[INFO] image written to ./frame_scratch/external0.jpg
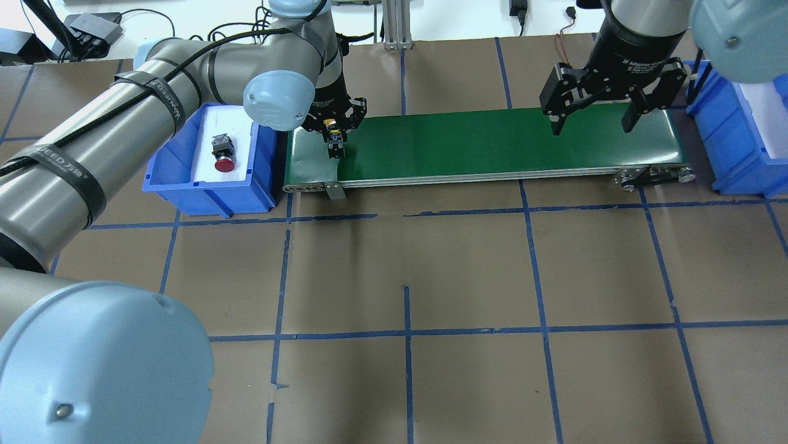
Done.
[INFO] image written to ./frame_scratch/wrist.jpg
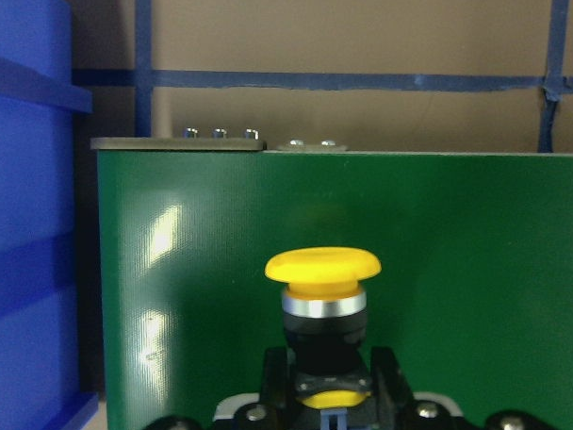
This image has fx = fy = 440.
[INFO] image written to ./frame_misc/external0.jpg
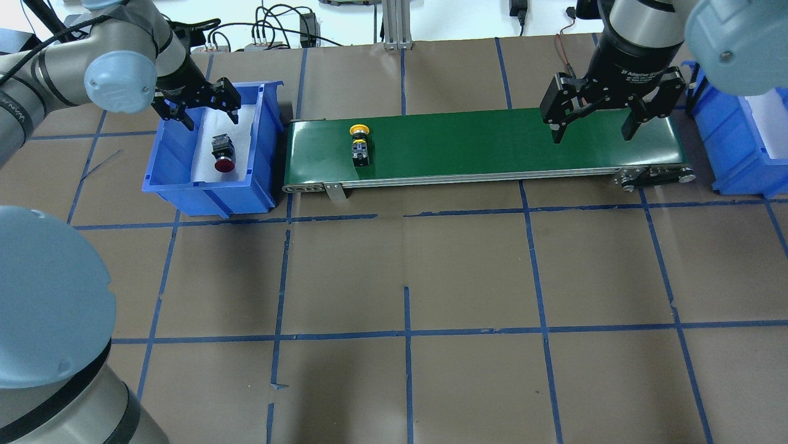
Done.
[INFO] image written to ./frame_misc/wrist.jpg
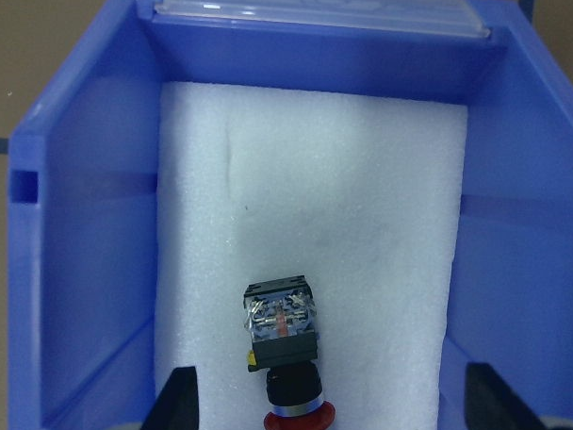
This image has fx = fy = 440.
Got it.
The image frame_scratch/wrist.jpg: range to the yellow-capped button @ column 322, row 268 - 137mm
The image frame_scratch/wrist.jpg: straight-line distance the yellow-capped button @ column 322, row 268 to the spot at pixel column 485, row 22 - 207mm
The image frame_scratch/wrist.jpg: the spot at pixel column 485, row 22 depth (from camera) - 257mm
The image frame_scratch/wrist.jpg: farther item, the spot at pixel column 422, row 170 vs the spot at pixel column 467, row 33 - The spot at pixel column 467, row 33
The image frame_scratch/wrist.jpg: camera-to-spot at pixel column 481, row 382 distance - 203mm
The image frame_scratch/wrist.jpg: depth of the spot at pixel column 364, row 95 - 262mm
